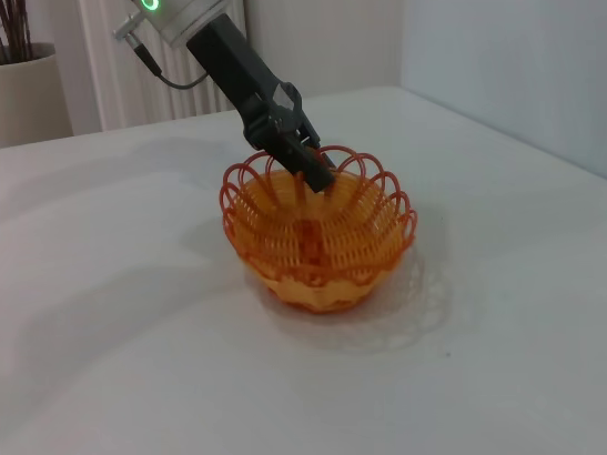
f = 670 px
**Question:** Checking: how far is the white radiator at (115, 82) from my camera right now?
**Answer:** About 1761 mm

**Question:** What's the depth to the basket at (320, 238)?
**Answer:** About 442 mm

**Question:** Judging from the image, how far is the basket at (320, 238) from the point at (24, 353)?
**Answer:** About 191 mm

